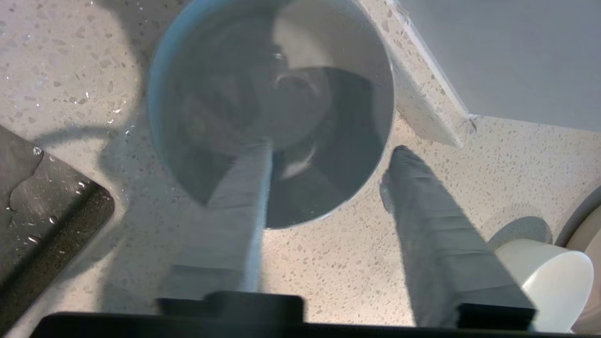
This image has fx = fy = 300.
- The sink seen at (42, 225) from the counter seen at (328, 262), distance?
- 0.187 m
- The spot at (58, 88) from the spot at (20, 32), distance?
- 0.029 m
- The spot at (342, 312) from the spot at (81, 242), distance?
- 0.198 m
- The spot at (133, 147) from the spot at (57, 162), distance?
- 0.040 m
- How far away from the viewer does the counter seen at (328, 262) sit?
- 0.237 m
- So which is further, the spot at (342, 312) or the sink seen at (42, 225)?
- the spot at (342, 312)
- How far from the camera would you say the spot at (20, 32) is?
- 0.150 m
